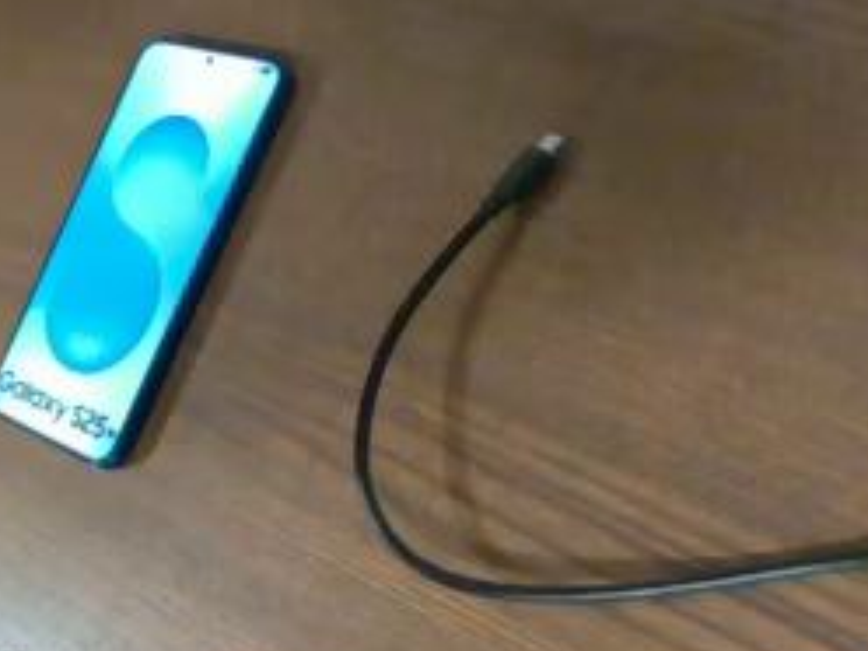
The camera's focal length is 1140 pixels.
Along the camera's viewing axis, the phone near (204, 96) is 42 cm out.
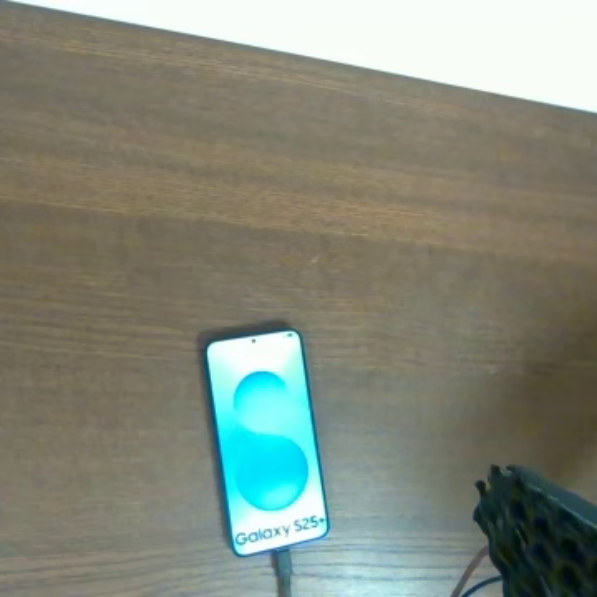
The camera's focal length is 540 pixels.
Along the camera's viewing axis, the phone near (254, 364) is 40 cm out.
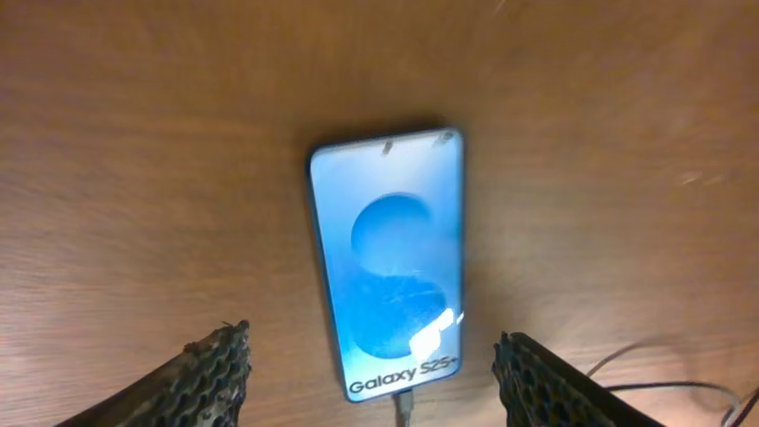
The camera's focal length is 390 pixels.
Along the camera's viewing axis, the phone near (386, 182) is 18 cm out.
